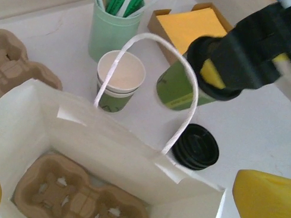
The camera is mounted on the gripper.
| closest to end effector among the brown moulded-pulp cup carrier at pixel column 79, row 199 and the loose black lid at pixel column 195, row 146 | brown moulded-pulp cup carrier |
